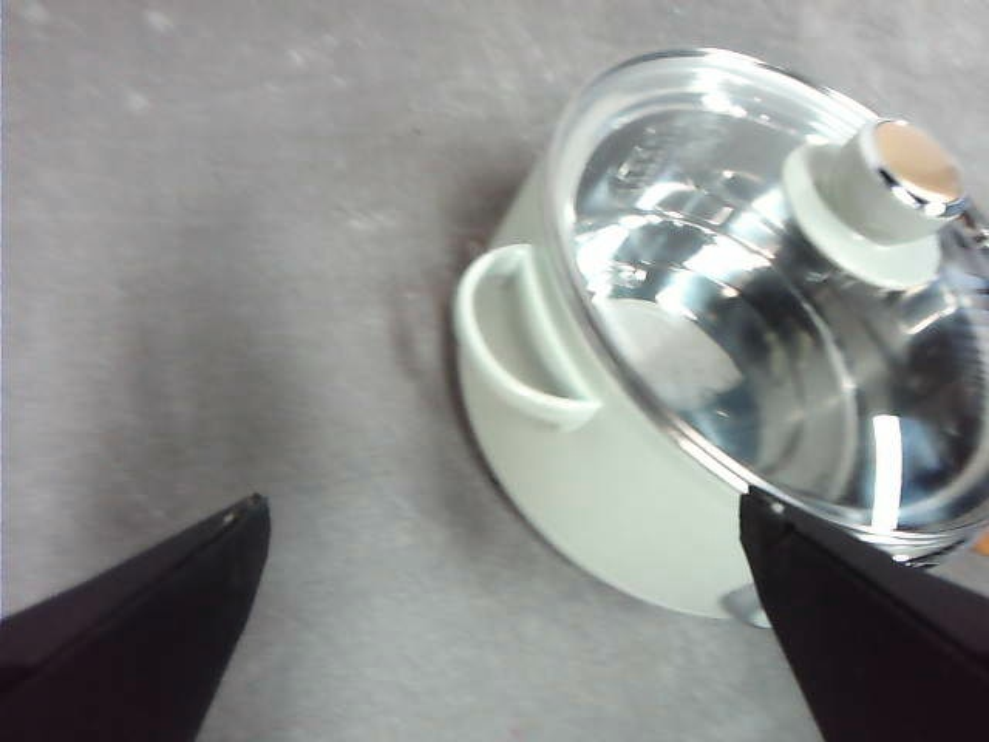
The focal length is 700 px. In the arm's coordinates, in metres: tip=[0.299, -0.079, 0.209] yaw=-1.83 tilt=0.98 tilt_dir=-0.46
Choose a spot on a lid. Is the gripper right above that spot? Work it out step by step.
Lid: at (773, 294)
Spot straight below the gripper: (369, 694)
Error right in the picture ≈ 0.204 m
Error up in the picture ≈ 0.213 m
Picture right, in the arm's axes = (cos(yaw), sin(yaw)) = (cos(-1.83), sin(-1.83)) = (-0.256, -0.967)
Picture up, in the arm's axes = (-sin(yaw), cos(yaw)) = (0.967, -0.256)
Move = error right × picture right + error up × picture up = 0.204 × (-0.256, -0.967) + 0.213 × (0.967, -0.256) = (0.154, -0.252) m
New position = tip + move = (0.299, -0.079) + (0.154, -0.252) = (0.453, -0.331) m
Distance to move = √(0.154² + (-0.252)²) = 0.295 m
Lined up (within 0.02 m)? 0.295 ≥ 0.02, so no
